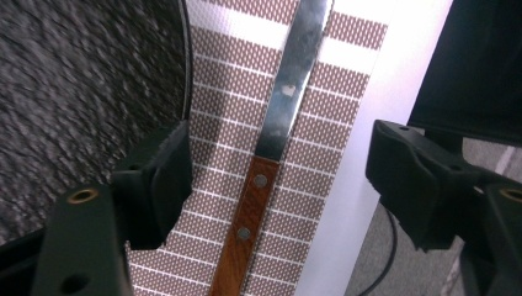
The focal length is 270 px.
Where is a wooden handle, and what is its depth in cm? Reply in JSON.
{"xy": [244, 231], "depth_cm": 13.5}
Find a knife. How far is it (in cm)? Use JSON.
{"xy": [310, 17], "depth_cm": 11.7}
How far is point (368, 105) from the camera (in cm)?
12.6
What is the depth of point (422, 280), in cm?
94.0
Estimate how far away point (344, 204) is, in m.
0.14
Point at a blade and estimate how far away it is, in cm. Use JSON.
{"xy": [305, 35], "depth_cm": 11.8}
